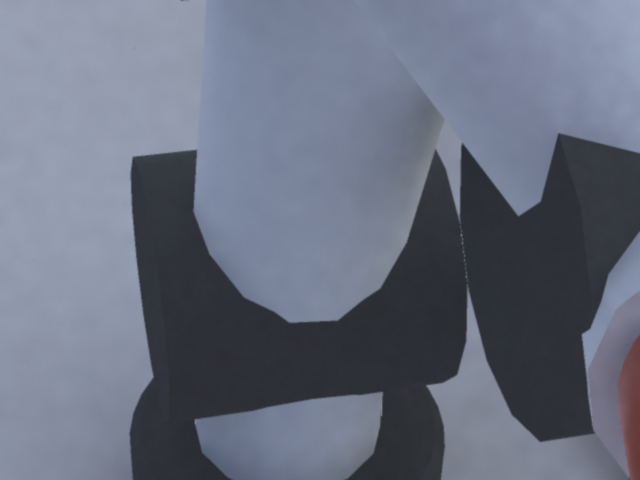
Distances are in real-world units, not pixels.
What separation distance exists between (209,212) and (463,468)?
205 mm

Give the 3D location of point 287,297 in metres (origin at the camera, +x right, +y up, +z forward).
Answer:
(-0.010, -0.019, 0.471)

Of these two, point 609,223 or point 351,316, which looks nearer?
point 609,223

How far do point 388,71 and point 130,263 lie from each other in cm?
35.8

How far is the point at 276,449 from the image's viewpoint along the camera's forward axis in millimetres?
537

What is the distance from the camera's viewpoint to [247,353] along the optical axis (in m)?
0.486

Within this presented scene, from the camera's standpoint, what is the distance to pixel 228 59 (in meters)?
0.388

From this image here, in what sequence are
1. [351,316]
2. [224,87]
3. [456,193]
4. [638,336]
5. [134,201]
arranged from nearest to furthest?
[638,336] < [224,87] < [351,316] < [134,201] < [456,193]

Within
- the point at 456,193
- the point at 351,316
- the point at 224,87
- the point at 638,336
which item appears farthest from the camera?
the point at 456,193

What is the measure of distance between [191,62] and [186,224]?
0.380 m

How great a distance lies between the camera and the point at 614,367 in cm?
31.9

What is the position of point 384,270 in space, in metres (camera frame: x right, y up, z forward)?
(0.021, -0.010, 0.477)

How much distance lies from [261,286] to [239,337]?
2.3 cm

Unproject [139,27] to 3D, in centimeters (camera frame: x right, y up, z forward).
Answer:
(-10.8, 12.7, 87.6)

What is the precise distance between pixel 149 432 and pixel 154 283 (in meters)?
0.102

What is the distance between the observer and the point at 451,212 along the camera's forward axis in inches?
19.51

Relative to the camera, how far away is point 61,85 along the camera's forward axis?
0.825 metres

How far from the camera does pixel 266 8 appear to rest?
358 millimetres

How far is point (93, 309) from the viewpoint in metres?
0.680

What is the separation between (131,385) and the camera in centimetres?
64.2

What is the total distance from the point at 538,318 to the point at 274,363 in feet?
0.489

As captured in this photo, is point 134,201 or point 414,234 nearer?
point 414,234

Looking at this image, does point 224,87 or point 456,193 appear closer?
point 224,87
